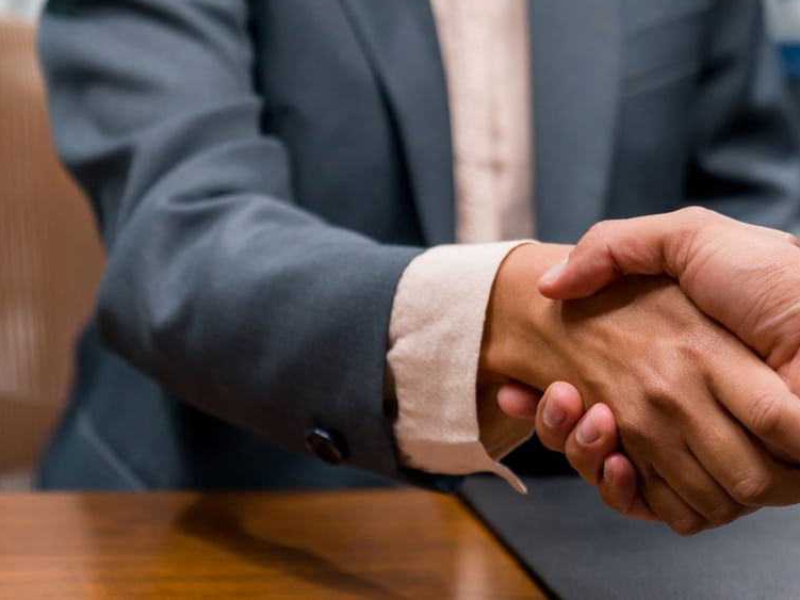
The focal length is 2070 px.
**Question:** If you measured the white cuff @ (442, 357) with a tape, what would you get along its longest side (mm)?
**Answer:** 98

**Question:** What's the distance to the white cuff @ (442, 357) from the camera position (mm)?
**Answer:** 887

